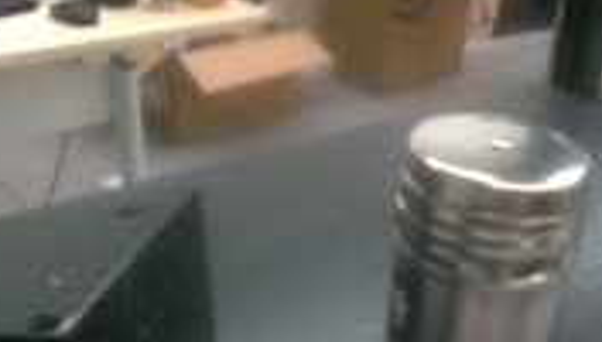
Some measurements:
the canister at [480, 288] depth (from camera)	0.5 feet
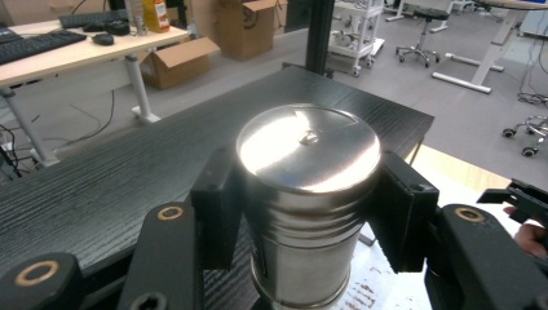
the canister at [306, 199] depth (from camera)	0.2 feet
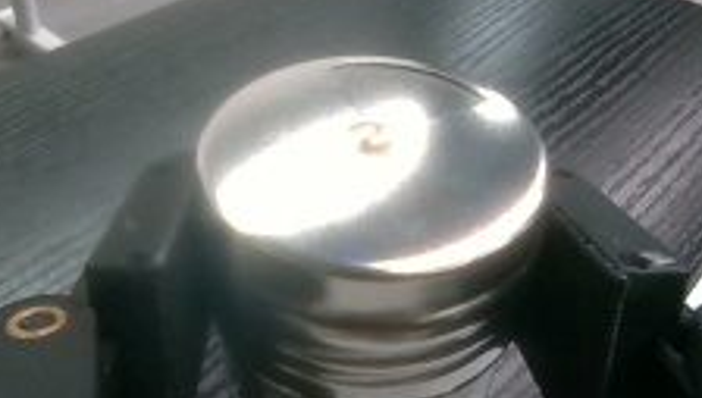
the steel canister at [368, 277] depth (from camera)	0.2 feet
